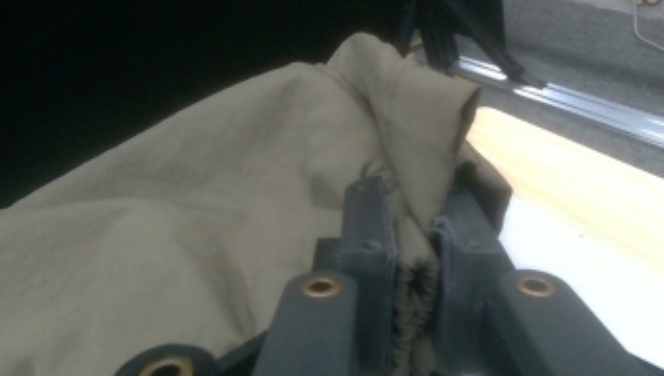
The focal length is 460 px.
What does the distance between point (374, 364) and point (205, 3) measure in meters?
1.111

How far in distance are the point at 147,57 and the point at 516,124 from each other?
0.843 m

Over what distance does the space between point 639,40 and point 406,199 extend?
162.4 centimetres

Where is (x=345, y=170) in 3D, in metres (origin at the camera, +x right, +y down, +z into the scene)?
(0.004, -0.004, 0.112)

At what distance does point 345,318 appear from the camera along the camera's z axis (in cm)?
6.2

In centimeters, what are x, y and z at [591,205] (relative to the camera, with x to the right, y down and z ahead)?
(23.3, 1.6, 39.1)

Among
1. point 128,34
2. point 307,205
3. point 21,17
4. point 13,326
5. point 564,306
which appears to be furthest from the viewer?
point 128,34

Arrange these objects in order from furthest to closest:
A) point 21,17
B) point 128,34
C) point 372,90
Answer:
point 128,34, point 21,17, point 372,90

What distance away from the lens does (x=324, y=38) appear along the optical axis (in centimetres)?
128.5

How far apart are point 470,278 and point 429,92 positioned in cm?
4.7

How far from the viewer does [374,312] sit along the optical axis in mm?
76

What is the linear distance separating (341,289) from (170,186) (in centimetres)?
14.7

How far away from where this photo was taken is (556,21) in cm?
151.9

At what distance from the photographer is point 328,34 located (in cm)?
128.6

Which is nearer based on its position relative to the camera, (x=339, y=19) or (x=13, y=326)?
(x=13, y=326)

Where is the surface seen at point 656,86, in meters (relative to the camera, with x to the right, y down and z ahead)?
(0.917, -0.286, 1.210)

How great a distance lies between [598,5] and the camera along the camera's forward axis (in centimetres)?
149.5

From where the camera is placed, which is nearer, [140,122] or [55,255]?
[55,255]

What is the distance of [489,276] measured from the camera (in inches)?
2.97

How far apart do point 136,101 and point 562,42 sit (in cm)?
130.1

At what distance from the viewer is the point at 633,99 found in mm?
1214

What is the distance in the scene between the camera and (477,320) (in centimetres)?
7.6

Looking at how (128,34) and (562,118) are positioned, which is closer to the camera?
(128,34)
